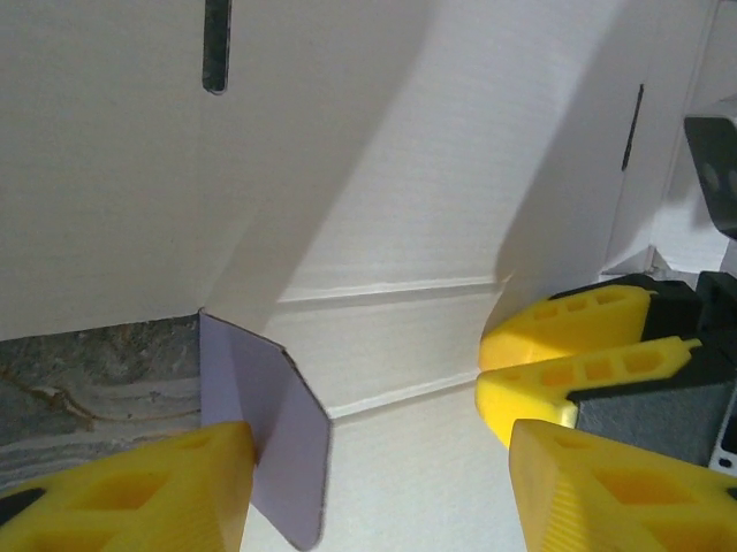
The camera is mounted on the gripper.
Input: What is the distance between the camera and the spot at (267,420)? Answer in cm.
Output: 9.0
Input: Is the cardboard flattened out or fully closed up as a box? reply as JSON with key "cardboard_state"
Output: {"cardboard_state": "flattened out"}
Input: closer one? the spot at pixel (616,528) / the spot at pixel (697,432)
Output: spot at pixel (616,528)
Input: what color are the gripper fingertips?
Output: The gripper fingertips are yellow.
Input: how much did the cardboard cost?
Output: Can't tell from the photo.
